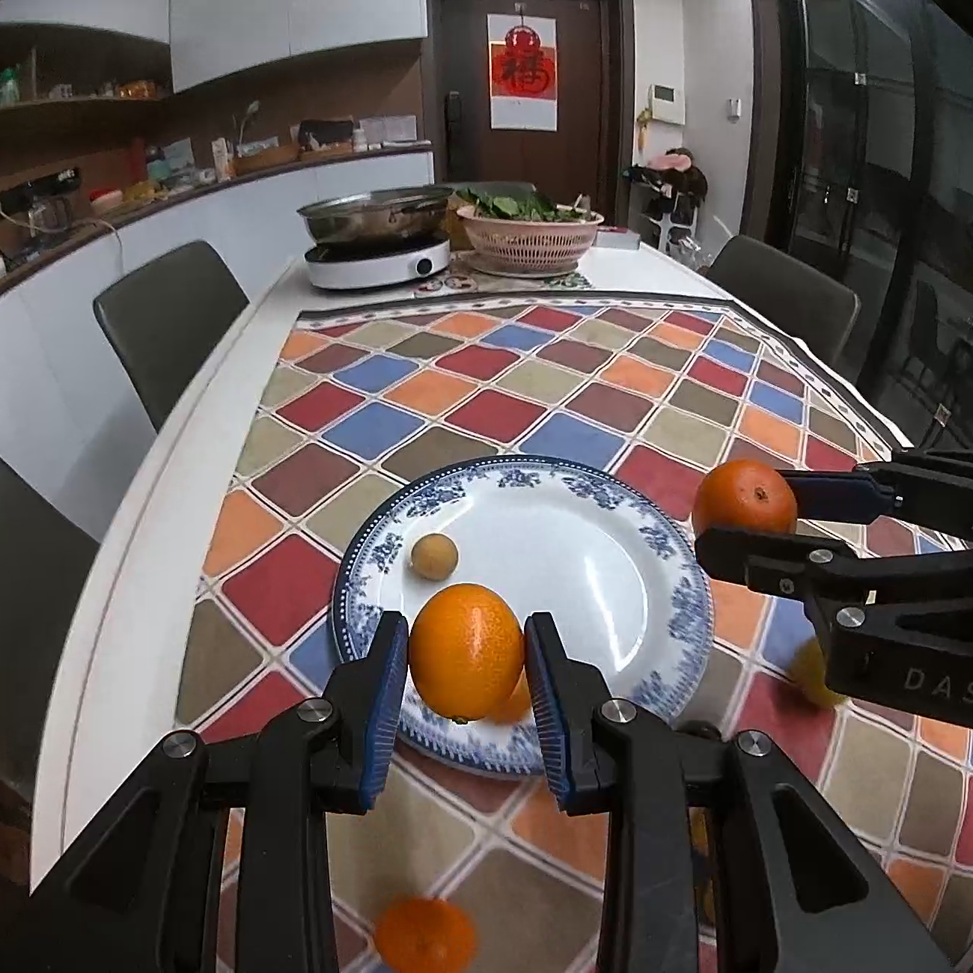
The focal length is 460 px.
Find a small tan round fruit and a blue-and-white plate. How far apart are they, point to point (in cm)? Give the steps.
Small tan round fruit: at (435, 555), depth ≈ 26.5 cm
Blue-and-white plate: at (555, 535), depth ≈ 29.6 cm
Difference across the image ≈ 7.7 cm
Depth difference = 29.6 - 26.5 = 3.1 cm
Total distance = sqrt(difference across the image^2 + depth difference^2) = sqrt(7.7^2 + 3.1^2) = 8.3 cm
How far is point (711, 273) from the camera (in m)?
0.77
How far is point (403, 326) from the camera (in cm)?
55.4
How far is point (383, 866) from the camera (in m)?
0.16
